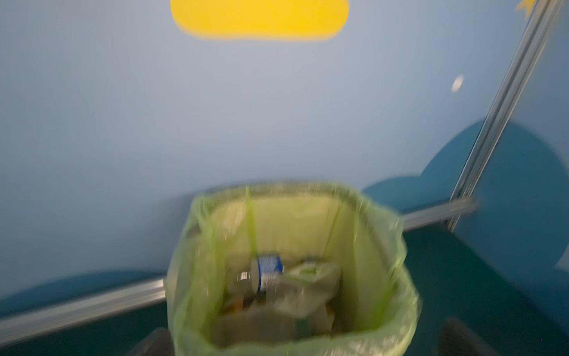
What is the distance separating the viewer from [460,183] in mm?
724

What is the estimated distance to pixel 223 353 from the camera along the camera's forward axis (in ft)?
0.732

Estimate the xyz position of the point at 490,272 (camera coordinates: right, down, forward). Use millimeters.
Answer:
(529, 226, 636)

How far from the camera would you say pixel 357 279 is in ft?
1.234

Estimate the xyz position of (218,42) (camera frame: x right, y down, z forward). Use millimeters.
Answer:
(-87, -168, 357)

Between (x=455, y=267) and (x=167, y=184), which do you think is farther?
(x=455, y=267)

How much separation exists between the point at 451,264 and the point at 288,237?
0.484 m

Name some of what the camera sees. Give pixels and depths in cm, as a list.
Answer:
- blue-labelled bottle (268, 269): 41.8 cm

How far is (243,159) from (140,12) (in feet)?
0.774

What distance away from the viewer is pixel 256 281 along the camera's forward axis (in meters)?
0.411

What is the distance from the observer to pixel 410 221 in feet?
2.237

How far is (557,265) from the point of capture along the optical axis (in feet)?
1.827

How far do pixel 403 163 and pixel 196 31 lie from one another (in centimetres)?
50.4

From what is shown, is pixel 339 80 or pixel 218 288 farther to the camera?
pixel 339 80

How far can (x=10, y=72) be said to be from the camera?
0.312 m

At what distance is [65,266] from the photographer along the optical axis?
471mm

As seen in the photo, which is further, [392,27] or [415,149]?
[415,149]

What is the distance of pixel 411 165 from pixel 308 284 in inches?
15.63
